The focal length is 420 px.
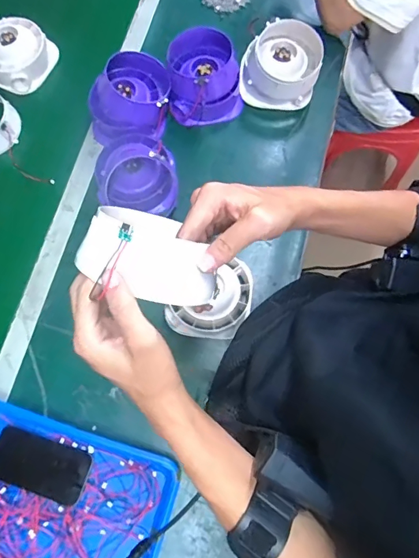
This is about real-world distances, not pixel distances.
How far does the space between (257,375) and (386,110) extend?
0.83 metres

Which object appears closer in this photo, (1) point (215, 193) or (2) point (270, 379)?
(1) point (215, 193)

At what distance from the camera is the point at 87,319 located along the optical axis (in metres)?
0.32

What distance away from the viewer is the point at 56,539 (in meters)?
0.58

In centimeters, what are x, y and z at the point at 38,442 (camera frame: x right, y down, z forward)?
(-25.2, 24.0, 61.0)

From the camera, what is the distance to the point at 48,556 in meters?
0.57

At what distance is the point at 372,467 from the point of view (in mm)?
284

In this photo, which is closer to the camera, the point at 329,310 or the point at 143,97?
the point at 329,310

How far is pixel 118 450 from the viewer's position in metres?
0.61

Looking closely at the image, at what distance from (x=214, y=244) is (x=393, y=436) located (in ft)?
0.59

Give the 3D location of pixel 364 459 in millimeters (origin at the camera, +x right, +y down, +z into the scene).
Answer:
(104, 121, 294)

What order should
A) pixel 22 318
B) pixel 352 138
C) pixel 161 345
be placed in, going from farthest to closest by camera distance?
pixel 352 138 > pixel 22 318 > pixel 161 345

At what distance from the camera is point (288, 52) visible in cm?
73.6

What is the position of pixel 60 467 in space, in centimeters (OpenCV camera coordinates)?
(-21.7, 27.1, 60.5)

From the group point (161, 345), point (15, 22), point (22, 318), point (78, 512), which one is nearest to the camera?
point (161, 345)

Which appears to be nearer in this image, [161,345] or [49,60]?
[161,345]

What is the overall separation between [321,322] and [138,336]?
187mm

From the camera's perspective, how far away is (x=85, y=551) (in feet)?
1.88

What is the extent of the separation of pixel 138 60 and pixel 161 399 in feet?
2.04

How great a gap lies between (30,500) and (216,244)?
496mm

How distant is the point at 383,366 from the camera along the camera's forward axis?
33.0cm

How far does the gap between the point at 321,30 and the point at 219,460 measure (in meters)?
0.83

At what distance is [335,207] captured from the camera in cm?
37.1
